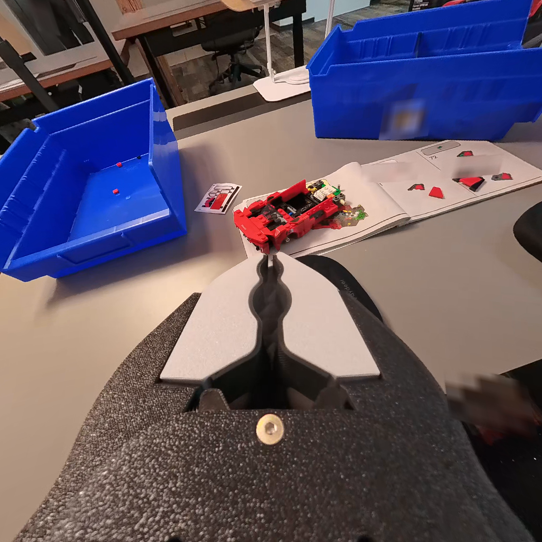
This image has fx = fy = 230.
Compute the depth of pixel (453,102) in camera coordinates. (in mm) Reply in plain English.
The distance between the lens and pixel (453,102) is 300 mm.
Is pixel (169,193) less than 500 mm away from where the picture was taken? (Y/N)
Y.
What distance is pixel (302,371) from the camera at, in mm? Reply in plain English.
The z-distance from the camera to pixel (302,371) is 69 mm.
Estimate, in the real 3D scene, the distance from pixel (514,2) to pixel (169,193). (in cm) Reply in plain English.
The straight-line distance between pixel (514,2) and pixel (169,193) is 57.2 cm.
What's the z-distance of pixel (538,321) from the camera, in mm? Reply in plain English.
From the lens, pixel (538,321) is about 190 mm away.
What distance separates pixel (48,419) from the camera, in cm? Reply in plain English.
From where the picture was taken, pixel (48,419) is about 20.9 cm away.
